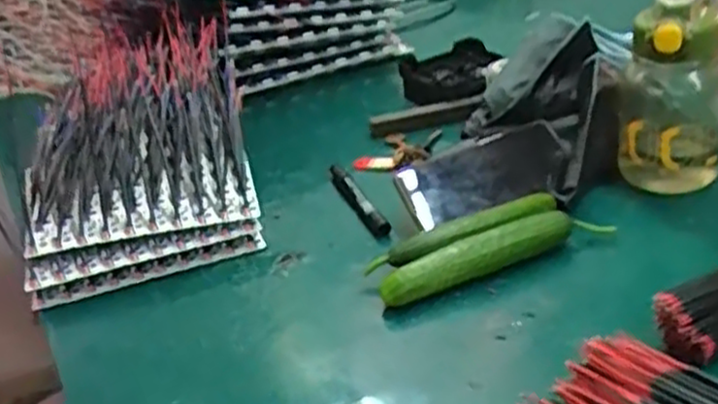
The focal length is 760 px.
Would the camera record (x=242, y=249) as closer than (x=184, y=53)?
Yes

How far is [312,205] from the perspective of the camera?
29.69 inches

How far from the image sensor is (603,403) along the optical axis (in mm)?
443

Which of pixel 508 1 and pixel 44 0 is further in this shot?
pixel 508 1

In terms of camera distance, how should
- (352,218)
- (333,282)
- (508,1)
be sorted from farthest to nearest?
1. (508,1)
2. (352,218)
3. (333,282)

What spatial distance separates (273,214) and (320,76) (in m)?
0.367

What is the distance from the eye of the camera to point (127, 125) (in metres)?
0.786

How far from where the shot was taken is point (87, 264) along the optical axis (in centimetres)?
63.4

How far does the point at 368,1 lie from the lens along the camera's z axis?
1.031 metres

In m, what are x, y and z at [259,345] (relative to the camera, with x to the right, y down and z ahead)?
(-0.073, 0.105, 0.557)

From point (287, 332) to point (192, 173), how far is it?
0.766 ft

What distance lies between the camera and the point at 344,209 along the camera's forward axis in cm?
72.3

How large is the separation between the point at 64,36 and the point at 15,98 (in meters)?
0.191

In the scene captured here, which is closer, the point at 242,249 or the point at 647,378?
the point at 647,378

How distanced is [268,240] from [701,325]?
1.187 feet

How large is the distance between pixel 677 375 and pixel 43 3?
1036 mm

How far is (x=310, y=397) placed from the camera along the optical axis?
0.545 m

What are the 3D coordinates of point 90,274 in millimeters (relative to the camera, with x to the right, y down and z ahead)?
(-224, 60, 634)

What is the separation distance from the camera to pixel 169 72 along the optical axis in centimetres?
83.7

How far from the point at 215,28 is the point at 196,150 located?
0.249 m

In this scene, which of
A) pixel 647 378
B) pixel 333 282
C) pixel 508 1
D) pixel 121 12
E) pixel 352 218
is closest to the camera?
pixel 647 378

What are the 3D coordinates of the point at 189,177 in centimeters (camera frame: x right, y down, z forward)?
(-16.3, -2.4, 73.0)

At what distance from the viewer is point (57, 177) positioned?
721 millimetres
